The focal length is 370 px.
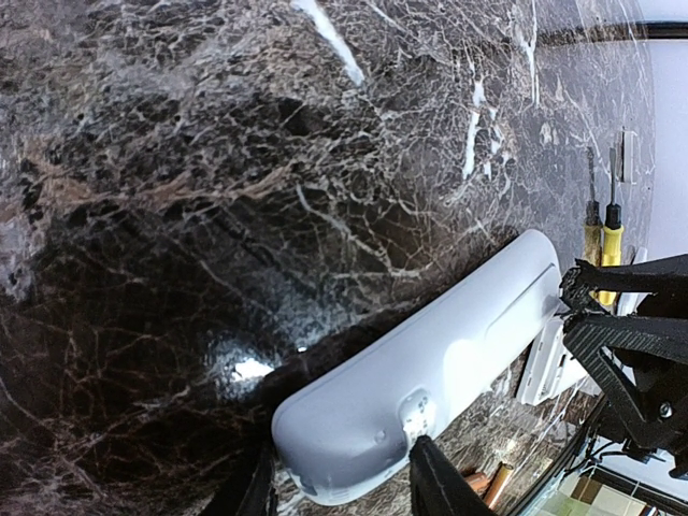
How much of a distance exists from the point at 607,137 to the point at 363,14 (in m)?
0.275

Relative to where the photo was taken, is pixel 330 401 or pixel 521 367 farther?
pixel 521 367

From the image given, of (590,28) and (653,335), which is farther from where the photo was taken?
(590,28)

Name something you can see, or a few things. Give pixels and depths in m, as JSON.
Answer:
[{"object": "remote", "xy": [429, 366], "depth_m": 0.099}]

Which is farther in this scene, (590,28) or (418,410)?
(590,28)

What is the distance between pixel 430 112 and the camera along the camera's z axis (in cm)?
10.7

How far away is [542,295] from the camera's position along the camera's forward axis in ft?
0.427

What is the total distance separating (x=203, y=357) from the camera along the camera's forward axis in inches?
3.11

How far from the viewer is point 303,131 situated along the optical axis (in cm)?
8.3

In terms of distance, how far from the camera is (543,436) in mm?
274

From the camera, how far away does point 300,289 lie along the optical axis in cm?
9.1

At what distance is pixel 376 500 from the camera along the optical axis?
0.133 meters

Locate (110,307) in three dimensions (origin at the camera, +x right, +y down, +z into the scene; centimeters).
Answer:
(-4.5, 1.0, 6.5)

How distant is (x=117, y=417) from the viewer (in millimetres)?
68

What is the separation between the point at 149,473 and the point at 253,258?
6.2 cm

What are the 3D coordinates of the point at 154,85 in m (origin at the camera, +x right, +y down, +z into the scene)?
(-0.036, -0.034, 0.061)

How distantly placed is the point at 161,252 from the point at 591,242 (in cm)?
29.1

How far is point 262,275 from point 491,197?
0.098 meters
